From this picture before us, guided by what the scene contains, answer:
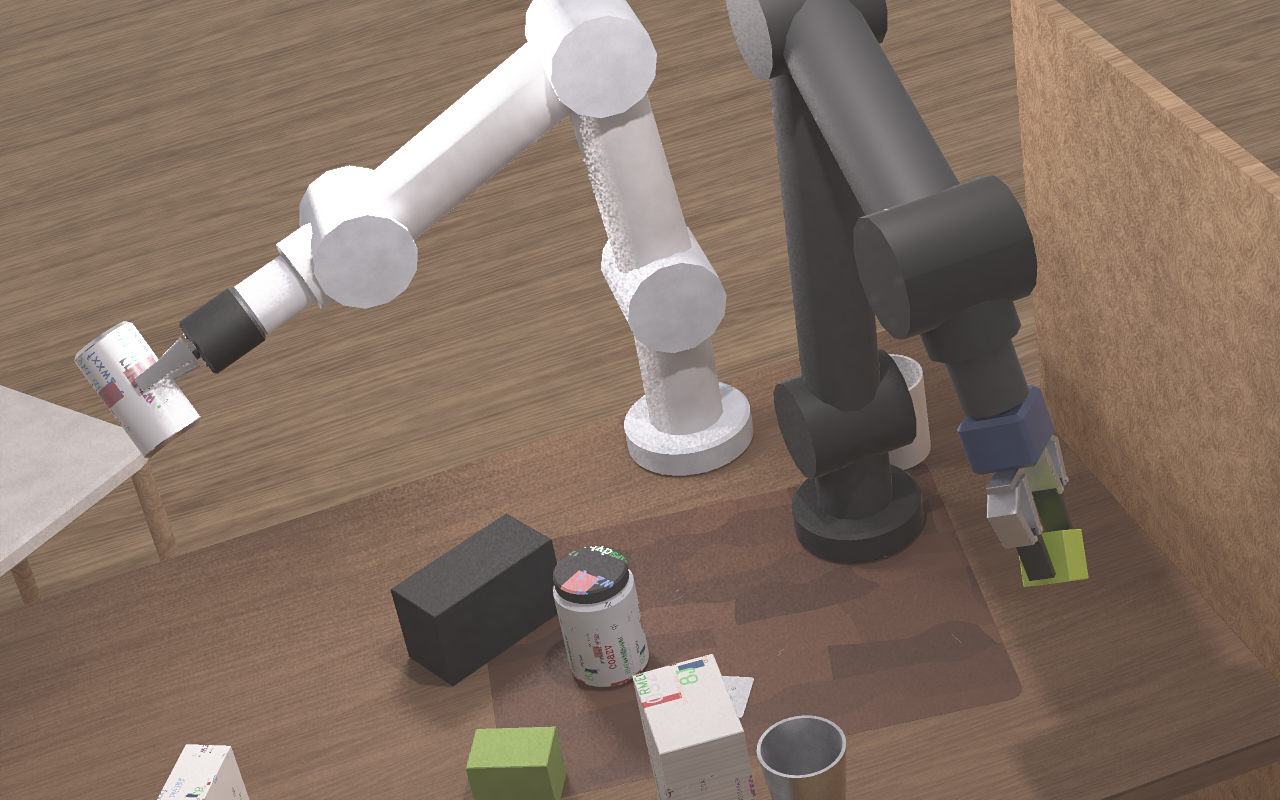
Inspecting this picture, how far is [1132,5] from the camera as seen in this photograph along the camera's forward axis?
4686mm

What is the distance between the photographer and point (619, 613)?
6.989 feet

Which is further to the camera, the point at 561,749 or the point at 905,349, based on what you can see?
the point at 905,349

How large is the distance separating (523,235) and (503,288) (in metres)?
0.18

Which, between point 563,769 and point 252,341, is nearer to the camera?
point 563,769

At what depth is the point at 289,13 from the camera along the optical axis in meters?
5.31

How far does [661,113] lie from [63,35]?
1.60 metres

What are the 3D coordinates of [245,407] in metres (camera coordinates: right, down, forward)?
(-0.666, 0.013, 3.980)

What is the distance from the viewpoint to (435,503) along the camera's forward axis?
2.46 metres

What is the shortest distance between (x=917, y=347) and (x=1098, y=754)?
0.66 m

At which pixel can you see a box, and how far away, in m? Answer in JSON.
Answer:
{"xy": [477, 599], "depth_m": 2.195}

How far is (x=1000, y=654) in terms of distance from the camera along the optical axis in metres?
2.13

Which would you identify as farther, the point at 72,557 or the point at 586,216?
the point at 586,216

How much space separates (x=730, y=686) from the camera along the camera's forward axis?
215.0 centimetres

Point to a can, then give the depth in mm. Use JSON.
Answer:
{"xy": [132, 406], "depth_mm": 2250}

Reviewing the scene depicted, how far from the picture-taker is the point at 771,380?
255.0 centimetres

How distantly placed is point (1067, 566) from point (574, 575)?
1.642 feet

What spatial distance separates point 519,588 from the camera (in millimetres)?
2228

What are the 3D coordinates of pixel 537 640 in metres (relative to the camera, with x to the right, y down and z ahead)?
(-0.098, 0.229, 2.249)
